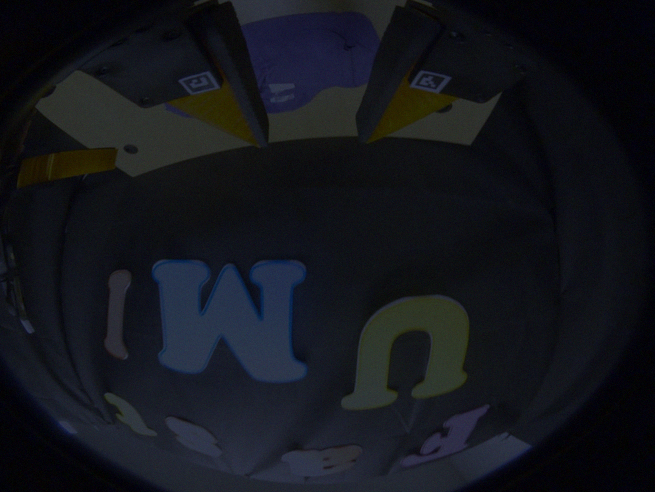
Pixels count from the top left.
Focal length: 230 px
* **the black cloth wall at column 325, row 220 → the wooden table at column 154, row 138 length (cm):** 57
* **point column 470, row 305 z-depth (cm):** 45
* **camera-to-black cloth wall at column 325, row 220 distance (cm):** 52
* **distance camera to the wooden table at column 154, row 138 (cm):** 44
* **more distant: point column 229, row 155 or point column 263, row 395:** point column 229, row 155
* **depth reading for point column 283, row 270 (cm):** 47
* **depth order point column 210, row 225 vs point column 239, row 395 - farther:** point column 210, row 225
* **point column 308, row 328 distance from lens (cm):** 44
